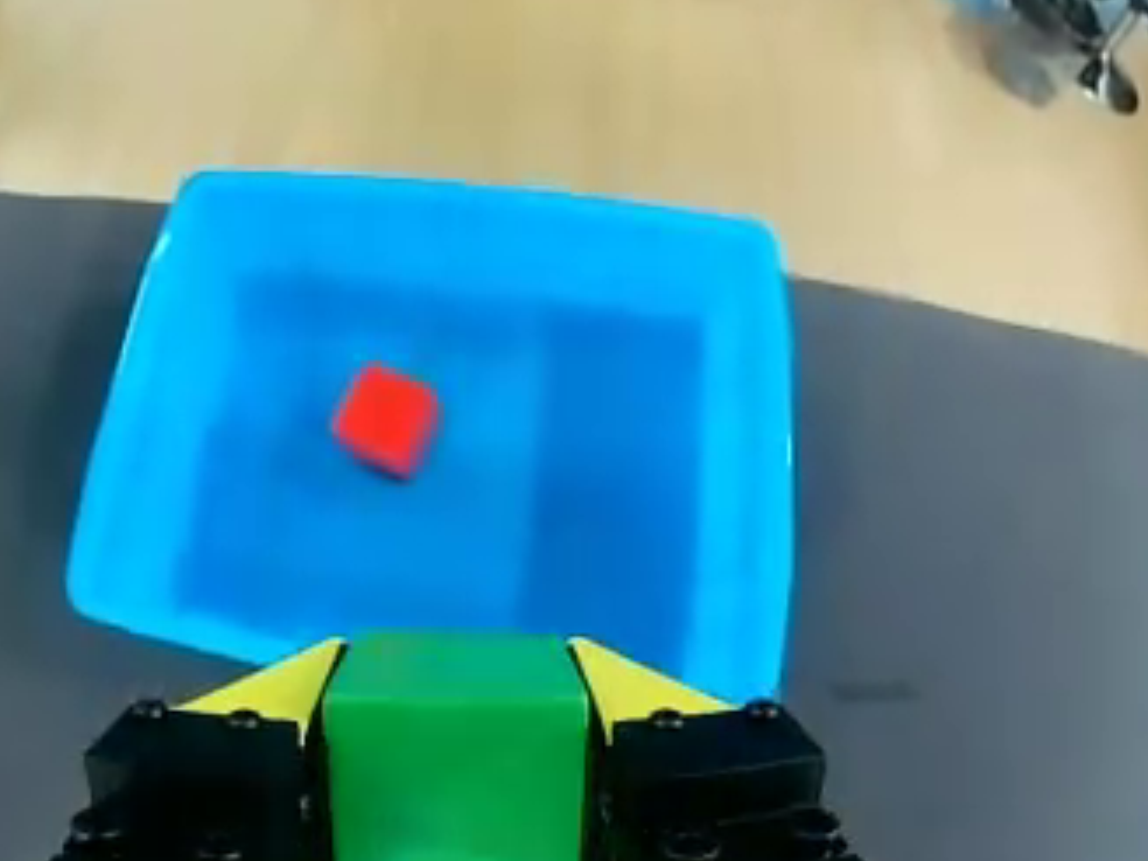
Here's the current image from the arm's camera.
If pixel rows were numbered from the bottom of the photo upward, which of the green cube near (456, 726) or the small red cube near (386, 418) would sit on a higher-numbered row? the small red cube
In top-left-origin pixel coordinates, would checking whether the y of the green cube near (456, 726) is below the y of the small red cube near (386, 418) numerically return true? no
